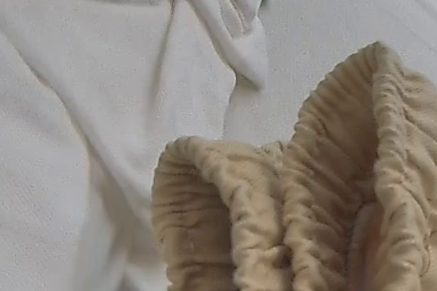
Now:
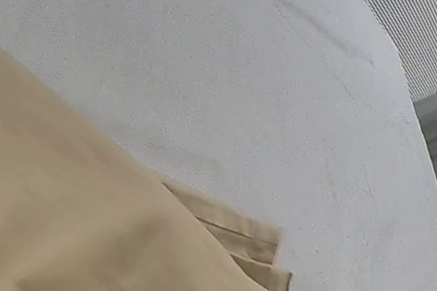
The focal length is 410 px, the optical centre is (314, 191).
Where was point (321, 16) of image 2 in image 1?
out of view
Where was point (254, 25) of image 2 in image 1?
out of view
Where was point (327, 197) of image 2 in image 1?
out of view
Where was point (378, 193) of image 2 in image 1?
out of view
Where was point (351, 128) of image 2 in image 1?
out of view
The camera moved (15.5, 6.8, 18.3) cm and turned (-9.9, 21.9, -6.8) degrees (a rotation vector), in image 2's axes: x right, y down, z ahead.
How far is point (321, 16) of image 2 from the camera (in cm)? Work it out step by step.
Match in image 1: out of view, so can't triangulate
Depth ≈ 64.4 cm
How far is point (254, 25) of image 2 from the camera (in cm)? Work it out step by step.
Match in image 1: out of view, so can't triangulate
Depth ≈ 39.8 cm
